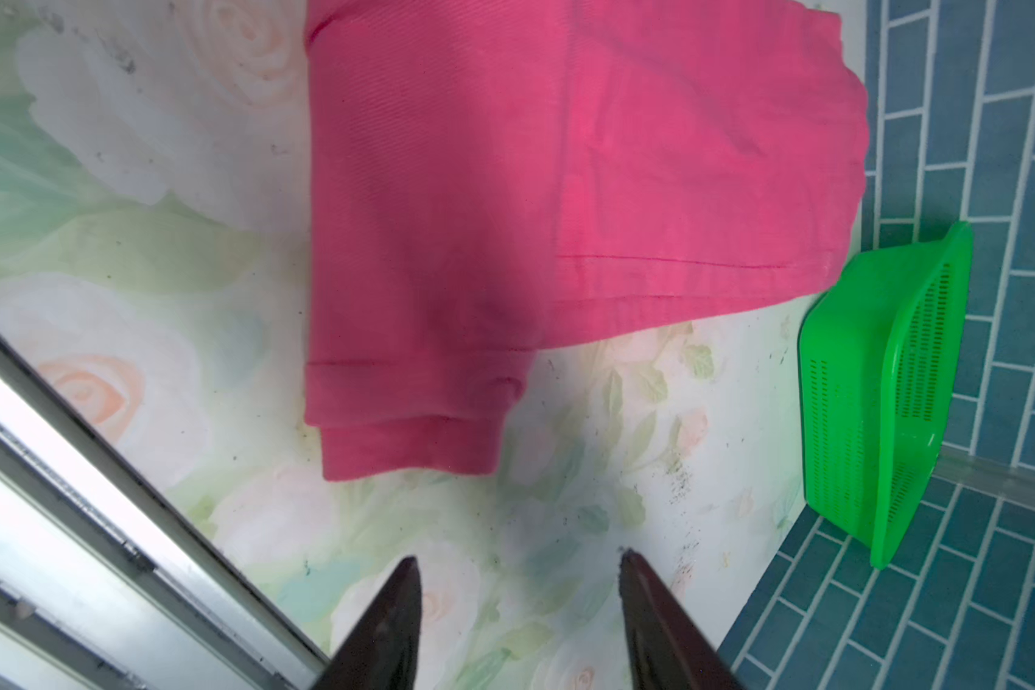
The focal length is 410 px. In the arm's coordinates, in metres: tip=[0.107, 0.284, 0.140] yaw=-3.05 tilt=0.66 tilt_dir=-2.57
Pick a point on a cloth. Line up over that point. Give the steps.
Cloth: pixel (589, 133)
Going straight down, the gripper lands at: (382, 427)
Offset right in the image: about 0.121 m
Offset up in the image: about 0.127 m
Image right, in the arm's axes = (cos(yaw), sin(yaw)) = (cos(-3.05), sin(-3.05)) = (-0.996, -0.091)
Image up, in the arm's axes = (-sin(yaw), cos(yaw)) = (0.091, -0.996)
Move = offset right * image right + offset up * image up = 0.121 * (-0.996, -0.091) + 0.127 * (0.091, -0.996) = (-0.109, -0.138) m
New position = tip + move = (0.107, 0.284) + (-0.109, -0.138) = (-0.002, 0.146) m
Length of the move = sqrt((-0.109)^2 + (-0.138)^2) = 0.176 m
Lined up already (within 0.02 m)? 0.176 >= 0.02, so no
